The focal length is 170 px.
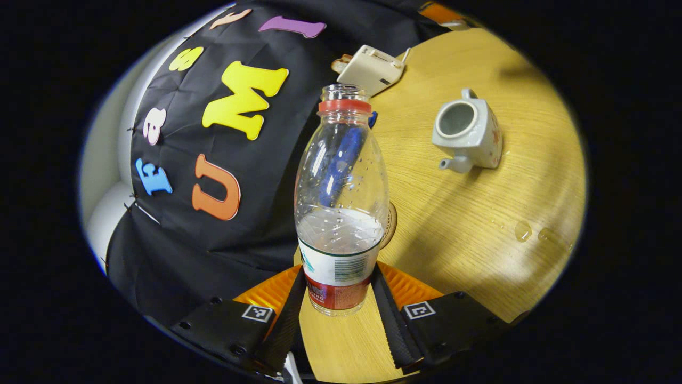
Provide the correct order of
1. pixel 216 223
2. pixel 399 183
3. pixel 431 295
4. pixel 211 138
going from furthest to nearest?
pixel 216 223, pixel 211 138, pixel 399 183, pixel 431 295

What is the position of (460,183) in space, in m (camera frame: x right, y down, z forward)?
(0.138, -0.018, 0.161)

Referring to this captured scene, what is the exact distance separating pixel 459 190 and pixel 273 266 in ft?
2.867

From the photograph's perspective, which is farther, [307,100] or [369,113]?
[307,100]

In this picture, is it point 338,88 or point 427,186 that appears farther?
point 427,186

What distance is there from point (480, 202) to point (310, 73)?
673 millimetres

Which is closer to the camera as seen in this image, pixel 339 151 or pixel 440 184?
pixel 339 151

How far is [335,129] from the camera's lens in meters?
0.086

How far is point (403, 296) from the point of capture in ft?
0.267

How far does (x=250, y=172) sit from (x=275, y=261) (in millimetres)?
506

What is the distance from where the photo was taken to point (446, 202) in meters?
0.172

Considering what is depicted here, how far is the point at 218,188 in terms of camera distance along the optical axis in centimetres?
59.1

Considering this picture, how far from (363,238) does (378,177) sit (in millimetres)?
39

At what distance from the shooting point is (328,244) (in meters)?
0.090

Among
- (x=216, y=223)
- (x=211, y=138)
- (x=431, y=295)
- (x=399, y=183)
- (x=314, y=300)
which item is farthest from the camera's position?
(x=216, y=223)

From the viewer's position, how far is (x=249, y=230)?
0.668m

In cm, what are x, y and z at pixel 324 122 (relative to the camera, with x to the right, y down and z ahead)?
(-0.9, -4.8, 8.8)

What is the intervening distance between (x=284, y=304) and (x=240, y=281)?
0.807 metres

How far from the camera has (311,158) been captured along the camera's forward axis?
8.9 cm

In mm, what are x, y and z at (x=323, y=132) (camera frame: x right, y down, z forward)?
(-9, -40, 88)

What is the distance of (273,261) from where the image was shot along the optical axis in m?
0.756

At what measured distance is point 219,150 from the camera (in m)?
0.540

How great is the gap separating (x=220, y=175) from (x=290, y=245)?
48.1 cm
